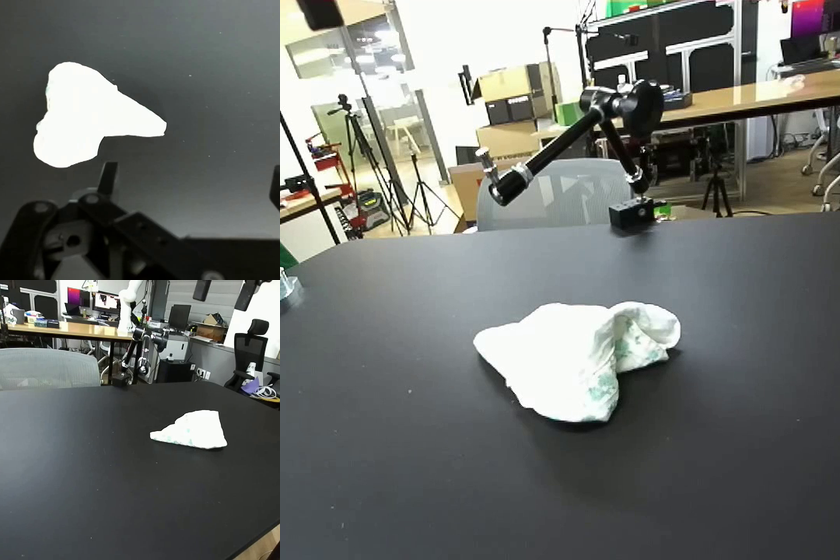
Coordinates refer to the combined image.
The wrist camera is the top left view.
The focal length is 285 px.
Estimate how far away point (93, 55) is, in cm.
43.5
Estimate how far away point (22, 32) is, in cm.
42.0
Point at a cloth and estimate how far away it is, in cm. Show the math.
Pixel: (76, 116)
Endpoints: (47, 110), (155, 136)
Span in pixels = √((155 − 47)² + (136 − 110)²) = 111 px
Real span ≈ 18.2 cm
Depth = focal length × real span ÷ span in pixels = 285 × 18.2 ÷ 111 = 46.7 cm
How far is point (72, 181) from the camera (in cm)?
53.7
